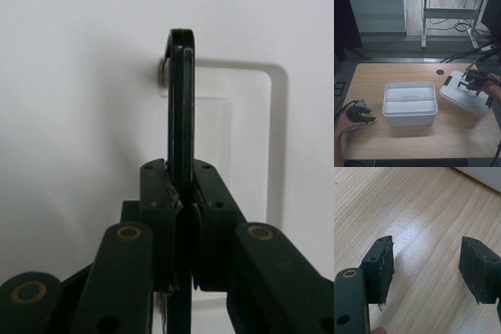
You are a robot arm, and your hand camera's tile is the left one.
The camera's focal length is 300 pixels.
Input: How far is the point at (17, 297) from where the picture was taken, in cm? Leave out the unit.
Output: 5.2
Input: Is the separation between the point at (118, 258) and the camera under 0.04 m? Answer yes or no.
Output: no
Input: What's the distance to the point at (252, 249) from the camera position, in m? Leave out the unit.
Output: 0.065
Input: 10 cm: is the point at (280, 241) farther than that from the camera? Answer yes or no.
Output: no
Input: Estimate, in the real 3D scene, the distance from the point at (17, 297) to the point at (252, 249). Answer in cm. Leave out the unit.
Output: 4.7
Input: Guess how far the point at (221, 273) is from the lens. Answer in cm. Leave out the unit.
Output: 7.8
